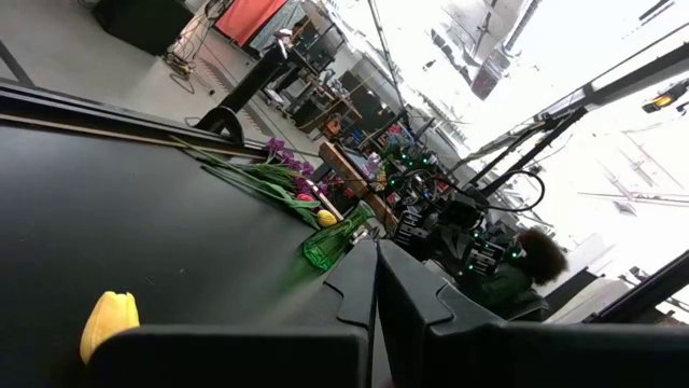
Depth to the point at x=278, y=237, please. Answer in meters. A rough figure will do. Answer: Roughly 0.55 meters
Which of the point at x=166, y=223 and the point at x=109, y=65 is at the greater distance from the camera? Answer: The point at x=109, y=65
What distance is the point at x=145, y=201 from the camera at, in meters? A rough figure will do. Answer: Roughly 0.37 meters
